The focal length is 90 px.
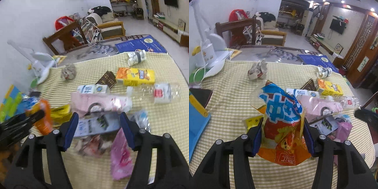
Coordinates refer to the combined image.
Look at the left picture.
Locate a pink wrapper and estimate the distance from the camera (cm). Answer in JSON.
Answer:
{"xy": [100, 101], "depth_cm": 21.5}

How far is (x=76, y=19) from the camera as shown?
1.056 m

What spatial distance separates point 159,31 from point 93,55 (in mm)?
3087

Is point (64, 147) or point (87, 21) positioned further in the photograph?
point (87, 21)

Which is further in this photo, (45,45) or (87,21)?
(87,21)

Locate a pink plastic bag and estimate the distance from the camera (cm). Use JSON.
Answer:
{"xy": [120, 156], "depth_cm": 16.5}

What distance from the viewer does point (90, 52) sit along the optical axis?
20.17 inches

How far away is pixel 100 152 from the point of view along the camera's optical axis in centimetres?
20.9

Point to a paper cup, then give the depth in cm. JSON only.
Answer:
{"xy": [136, 56], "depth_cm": 30.0}

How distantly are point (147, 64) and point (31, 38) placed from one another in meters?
0.845

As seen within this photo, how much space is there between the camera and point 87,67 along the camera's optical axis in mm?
426

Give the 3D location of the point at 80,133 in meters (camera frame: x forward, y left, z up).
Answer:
(0.221, 0.037, -0.104)

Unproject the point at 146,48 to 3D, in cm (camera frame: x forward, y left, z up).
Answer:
(35.9, -26.7, 23.4)

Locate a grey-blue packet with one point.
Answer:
(95, 125)

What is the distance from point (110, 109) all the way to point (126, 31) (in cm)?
299.8

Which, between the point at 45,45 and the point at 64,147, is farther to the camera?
the point at 45,45

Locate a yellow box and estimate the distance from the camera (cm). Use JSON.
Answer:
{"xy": [136, 76], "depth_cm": 25.9}

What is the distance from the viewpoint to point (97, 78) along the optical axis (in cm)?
36.1

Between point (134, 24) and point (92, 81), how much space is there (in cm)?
379.8

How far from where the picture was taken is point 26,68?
1.610 ft

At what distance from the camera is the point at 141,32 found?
195.9 centimetres

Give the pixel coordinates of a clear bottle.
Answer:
[157, 93]

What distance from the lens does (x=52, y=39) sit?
0.669 m
